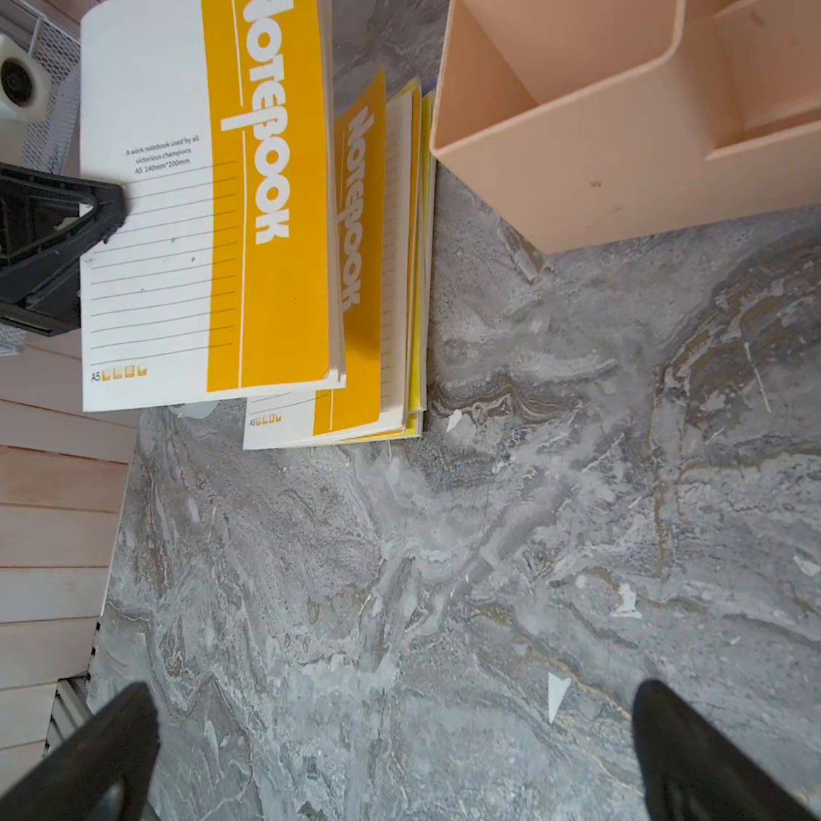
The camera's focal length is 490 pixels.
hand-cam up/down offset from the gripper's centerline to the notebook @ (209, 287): up by 0.04 metres
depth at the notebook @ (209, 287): 0.24 metres
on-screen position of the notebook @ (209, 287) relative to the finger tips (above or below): above
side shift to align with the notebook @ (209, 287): left by 0.09 metres
